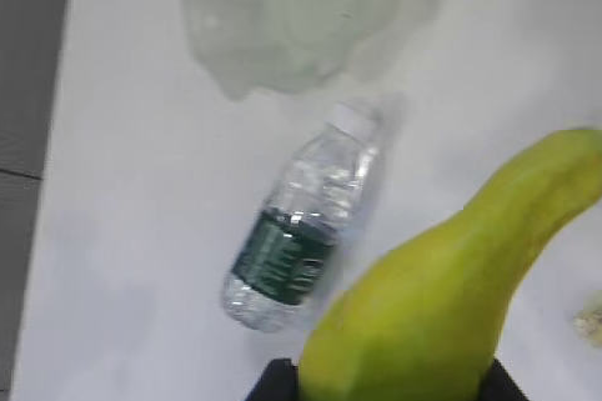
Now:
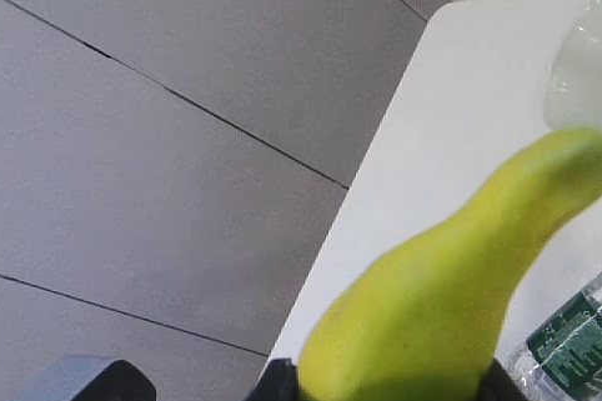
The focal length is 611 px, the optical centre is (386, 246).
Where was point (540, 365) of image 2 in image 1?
[248, 285]
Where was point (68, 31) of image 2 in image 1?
out of view
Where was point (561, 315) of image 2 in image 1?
[252, 233]
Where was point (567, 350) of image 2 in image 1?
[264, 262]
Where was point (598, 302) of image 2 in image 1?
[279, 210]
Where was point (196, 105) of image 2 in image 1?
out of view
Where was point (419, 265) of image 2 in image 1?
moved
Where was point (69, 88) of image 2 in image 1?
out of view
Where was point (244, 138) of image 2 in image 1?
out of view
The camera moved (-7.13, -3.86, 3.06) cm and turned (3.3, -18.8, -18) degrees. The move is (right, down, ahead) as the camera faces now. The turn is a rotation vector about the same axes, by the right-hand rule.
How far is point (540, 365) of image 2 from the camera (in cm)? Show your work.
In image 1: (248, 285)
Lens distortion: small
Corrected for the turn = (248, 285) rotated by (-3.3, 18.8, 18) degrees = (437, 306)
Parallax in x = 437 - 540 = -103 px
Pixels from centre = 437 - 386 = 51 px
Depth = (focal length * move right - pixels from centre * move ahead) / parallax = (611 * (-7.13) - 51 * 3.06) / (-103) = (-4356.43 - 156.06) / (-103) = -4512.49 / (-103) = 43.8 cm
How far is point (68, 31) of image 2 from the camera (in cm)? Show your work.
In image 1: out of view, so can't triangulate
Depth ~ 97.2 cm
